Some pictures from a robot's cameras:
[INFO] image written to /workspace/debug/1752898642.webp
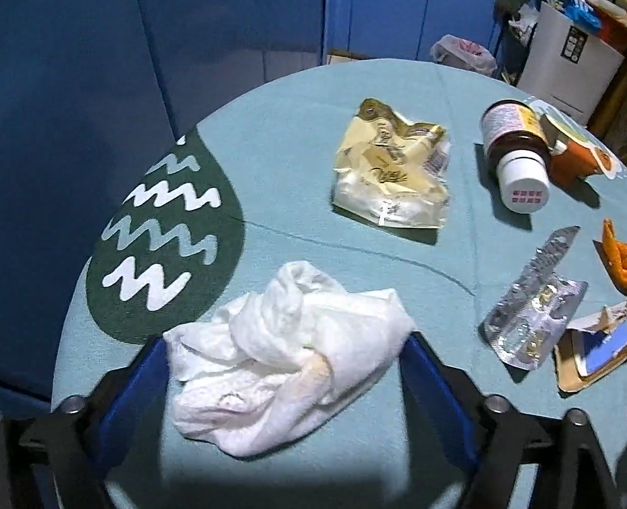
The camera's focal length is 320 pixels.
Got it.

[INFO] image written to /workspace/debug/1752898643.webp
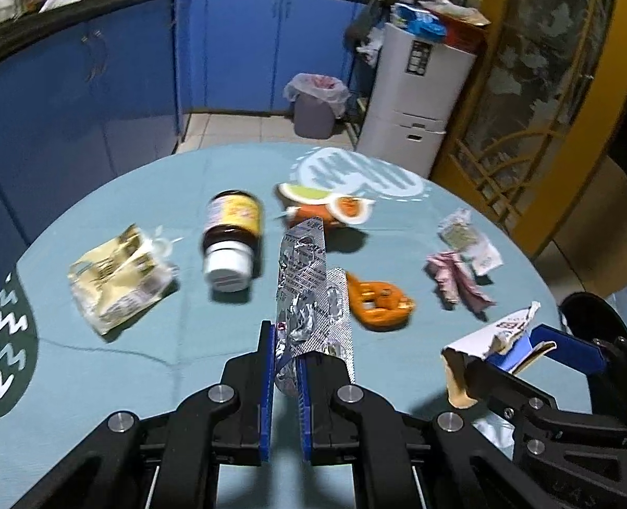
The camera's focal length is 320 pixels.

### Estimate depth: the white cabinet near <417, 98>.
The white cabinet near <417, 98> has a depth from the camera of 109.0 cm.

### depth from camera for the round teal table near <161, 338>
The scene depth at the round teal table near <161, 338> is 18.8 cm.

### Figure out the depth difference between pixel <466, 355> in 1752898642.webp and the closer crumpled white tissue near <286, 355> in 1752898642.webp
The range offset of pixel <466, 355> in 1752898642.webp beyond the crumpled white tissue near <286, 355> in 1752898642.webp is 3.2 cm.

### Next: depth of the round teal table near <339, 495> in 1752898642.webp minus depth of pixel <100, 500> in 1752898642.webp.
The depth gap between pixel <100, 500> in 1752898642.webp and the farther round teal table near <339, 495> in 1752898642.webp is 5.1 cm.

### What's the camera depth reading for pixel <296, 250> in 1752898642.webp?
Pixel <296, 250> in 1752898642.webp has a depth from the camera of 13.8 cm.

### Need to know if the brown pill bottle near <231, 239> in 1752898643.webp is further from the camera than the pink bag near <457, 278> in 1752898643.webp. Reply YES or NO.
NO.

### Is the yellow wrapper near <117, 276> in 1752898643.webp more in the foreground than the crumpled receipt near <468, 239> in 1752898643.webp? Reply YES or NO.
YES.

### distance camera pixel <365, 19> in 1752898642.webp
Measured from the camera, pixel <365, 19> in 1752898642.webp is 130.6 cm away.

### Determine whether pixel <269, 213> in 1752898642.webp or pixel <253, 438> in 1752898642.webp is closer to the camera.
Weighing pixel <269, 213> in 1752898642.webp against pixel <253, 438> in 1752898642.webp for camera distance, the nearer is pixel <253, 438> in 1752898642.webp.

